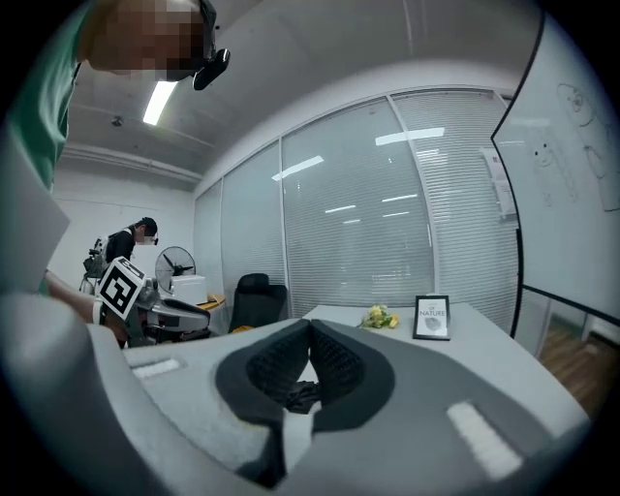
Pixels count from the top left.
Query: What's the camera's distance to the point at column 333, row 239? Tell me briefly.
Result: The depth of the point at column 333, row 239 is 106.7 centimetres.
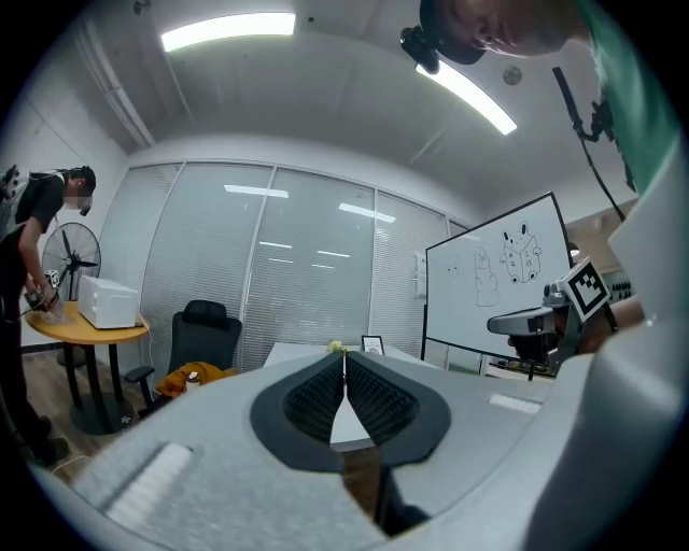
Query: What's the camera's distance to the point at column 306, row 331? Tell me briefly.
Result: The depth of the point at column 306, row 331 is 131.4 centimetres.
